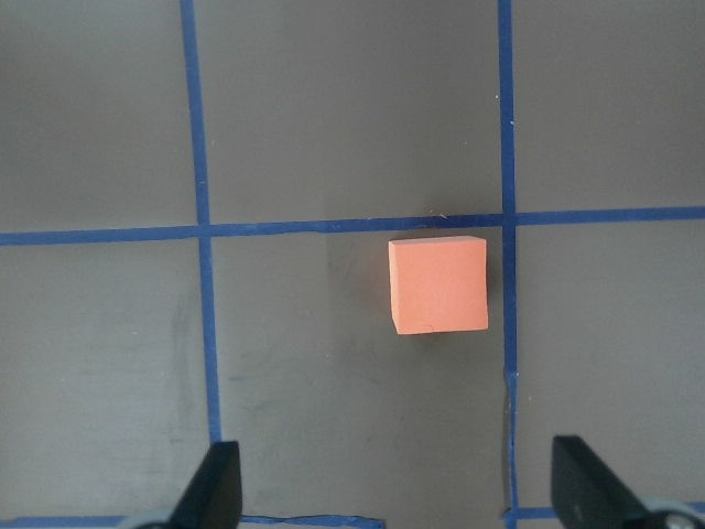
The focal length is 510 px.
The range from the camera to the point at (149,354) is 16.1 in.
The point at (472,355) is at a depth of 15.9 in.
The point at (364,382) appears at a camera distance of 16.1 in.
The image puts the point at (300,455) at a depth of 16.4 in.
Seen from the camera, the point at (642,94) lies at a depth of 14.9 in.
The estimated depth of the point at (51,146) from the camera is 15.5 in.
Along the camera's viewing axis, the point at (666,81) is 14.9 in out.
